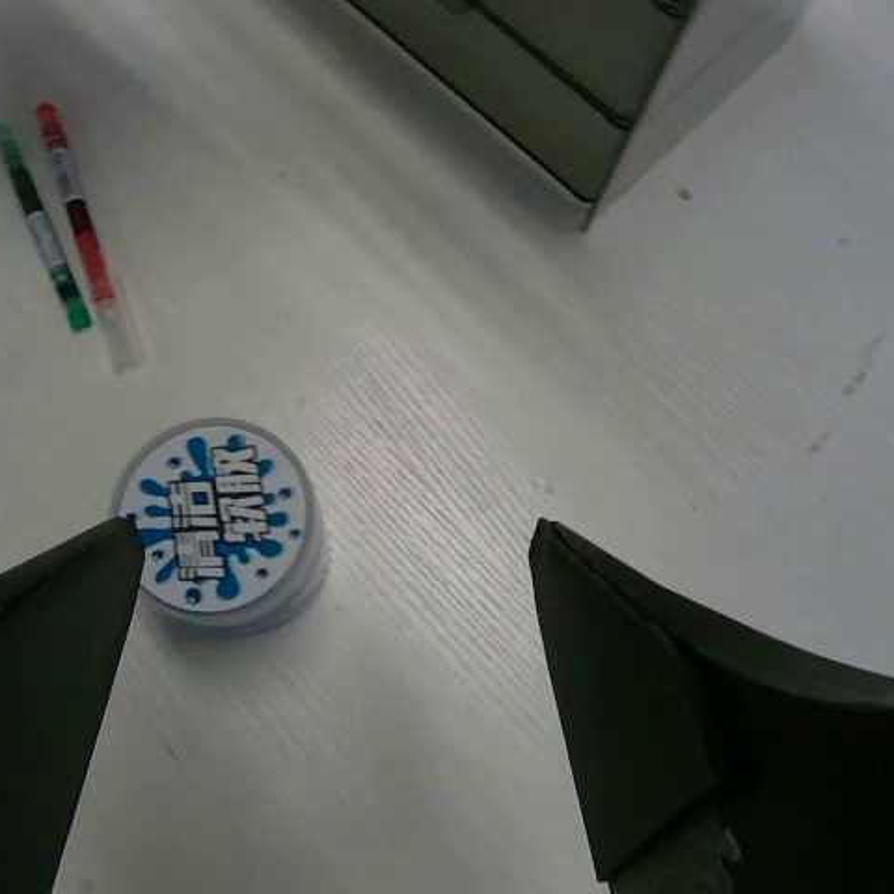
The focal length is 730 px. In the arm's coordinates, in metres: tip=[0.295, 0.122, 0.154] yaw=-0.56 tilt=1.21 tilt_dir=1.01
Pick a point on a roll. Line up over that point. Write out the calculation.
Roll: pixel (222, 522)
Spot straight below the gripper: (348, 615)
Gap right in the image: about -0.037 m
Gap up in the image: about 0.021 m
Image right, in the arm's axes = (cos(yaw), sin(yaw)) = (cos(-0.56), sin(-0.56)) = (0.847, -0.531)
Image up, in the arm's axes = (-sin(yaw), cos(yaw)) = (0.531, 0.847)
Move = gap right * image right + gap up * image up = -0.037 * (0.847, -0.531) + 0.021 * (0.531, 0.847) = (-0.020, 0.037) m
New position = tip + move = (0.295, 0.122) + (-0.020, 0.037) = (0.275, 0.159) m
Length of the move = sqrt((-0.020)^2 + 0.037^2) = 0.042 m
Already lined up (within 0.02 m)? 0.042 >= 0.02, so no
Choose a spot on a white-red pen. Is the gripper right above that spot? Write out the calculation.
White-red pen: pixel (82, 233)
Spot straight below the gripper: (348, 615)
Gap right in the image: about -0.119 m
Gap up in the image: about 0.164 m
Image right, in the arm's axes = (cos(yaw), sin(yaw)) = (cos(-0.56), sin(-0.56)) = (0.847, -0.531)
Image up, in the arm's axes = (-sin(yaw), cos(yaw)) = (0.531, 0.847)
Move = gap right * image right + gap up * image up = -0.119 * (0.847, -0.531) + 0.164 * (0.531, 0.847) = (-0.014, 0.202) m
New position = tip + move = (0.295, 0.122) + (-0.014, 0.202) = (0.281, 0.324) m
Length of the move = sqrt((-0.014)^2 + 0.202^2) = 0.202 m
Lined up (within 0.02 m)? 0.202 >= 0.02, so no
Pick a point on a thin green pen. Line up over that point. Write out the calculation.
Thin green pen: pixel (40, 228)
Spot straight below the gripper: (348, 615)
Gap right in the image: about -0.138 m
Gap up in the image: about 0.166 m
Image right, in the arm's axes = (cos(yaw), sin(yaw)) = (cos(-0.56), sin(-0.56)) = (0.847, -0.531)
Image up, in the arm's axes = (-sin(yaw), cos(yaw)) = (0.531, 0.847)
Move = gap right * image right + gap up * image up = -0.138 * (0.847, -0.531) + 0.166 * (0.531, 0.847) = (-0.029, 0.214) m
New position = tip + move = (0.295, 0.122) + (-0.029, 0.214) = (0.266, 0.336) m
Length of the move = sqrt((-0.029)^2 + 0.214^2) = 0.216 m
Already lined up (within 0.02 m)? 0.216 >= 0.02, so no
